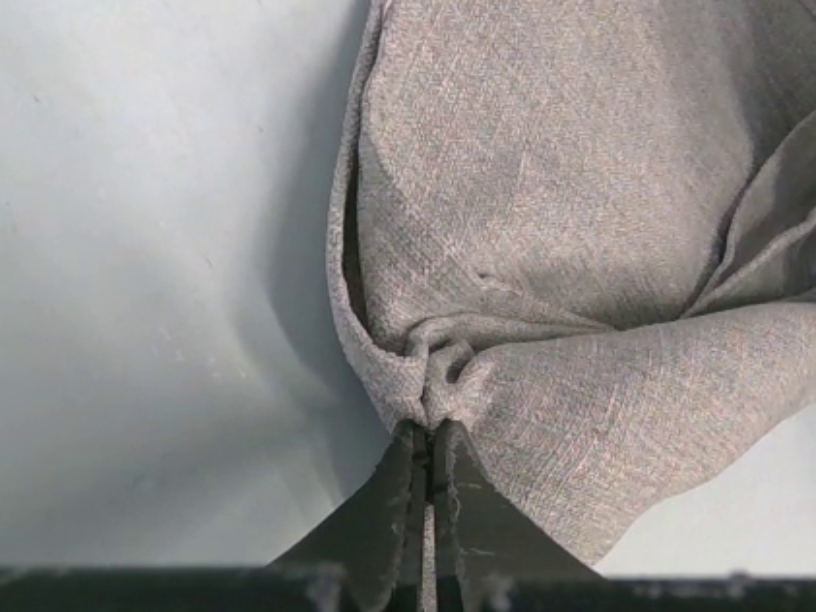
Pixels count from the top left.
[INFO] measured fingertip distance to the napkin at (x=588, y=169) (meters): 0.095
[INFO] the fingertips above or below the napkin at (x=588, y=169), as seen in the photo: below
